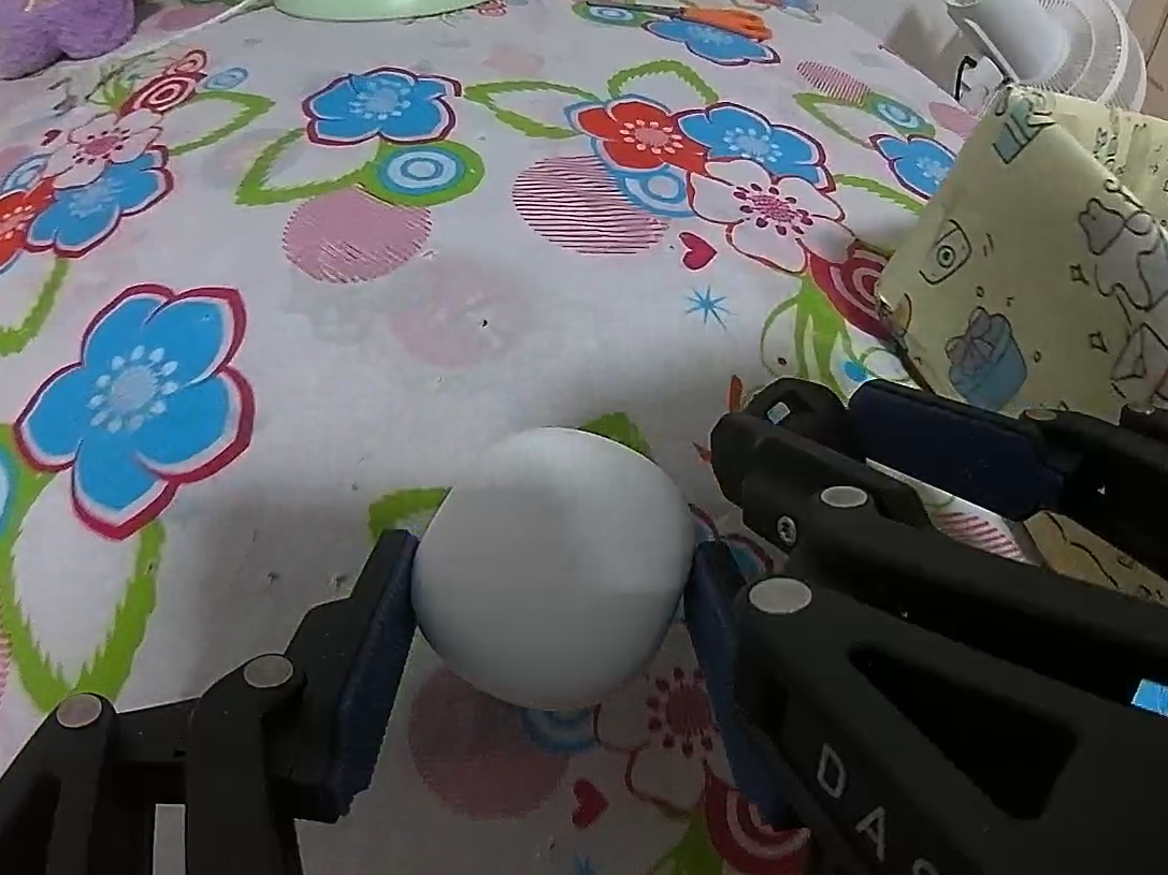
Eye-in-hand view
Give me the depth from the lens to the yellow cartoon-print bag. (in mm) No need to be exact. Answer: I'd estimate 122 millimetres.
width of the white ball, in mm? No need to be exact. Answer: 44 millimetres
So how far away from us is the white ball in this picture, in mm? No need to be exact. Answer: I'd say 104 millimetres.
